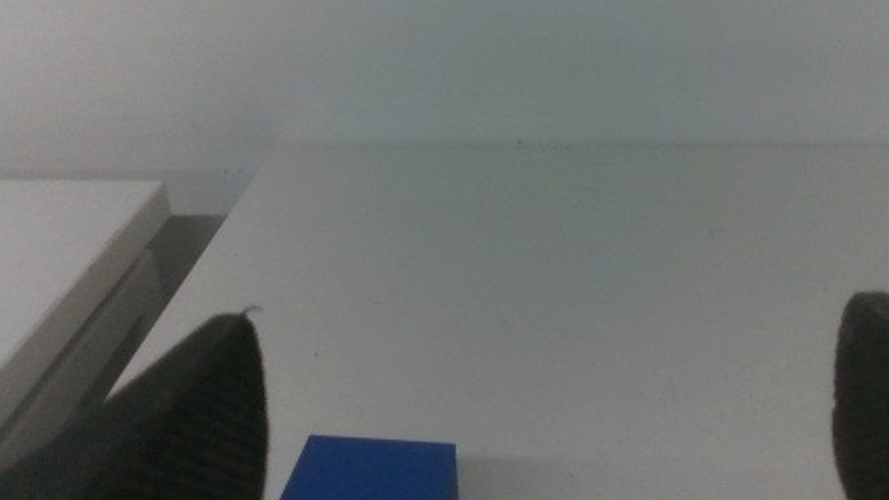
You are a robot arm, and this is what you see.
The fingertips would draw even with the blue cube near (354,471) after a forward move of 0.141 metres.
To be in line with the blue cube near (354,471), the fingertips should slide 0.057 metres left.
